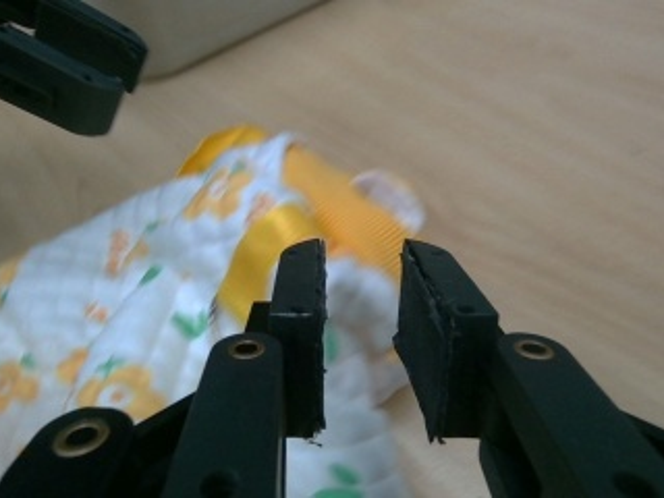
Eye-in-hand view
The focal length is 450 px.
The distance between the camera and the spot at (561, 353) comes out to 2.7 inches.
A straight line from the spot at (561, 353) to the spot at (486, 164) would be 7.1 inches long.
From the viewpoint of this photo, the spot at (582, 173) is 8.8 inches away.
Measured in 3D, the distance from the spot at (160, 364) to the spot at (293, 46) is 10.5 inches.
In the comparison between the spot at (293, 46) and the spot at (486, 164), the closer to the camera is the spot at (486, 164).
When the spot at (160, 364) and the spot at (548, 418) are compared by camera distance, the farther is the spot at (160, 364).
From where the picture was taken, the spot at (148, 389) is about 5.2 inches away.
